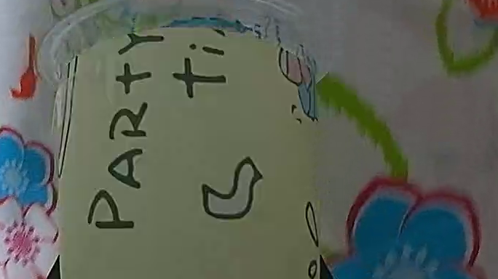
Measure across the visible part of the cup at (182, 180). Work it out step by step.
Physical size ≈ 5.2 cm
Edges: (58, 185), (314, 176)
Size in the image = √((314 - 58)² + (185 - 176)²) = 256 px
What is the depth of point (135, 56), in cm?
8.4
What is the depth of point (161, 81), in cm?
8.2
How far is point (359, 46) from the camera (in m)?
0.18
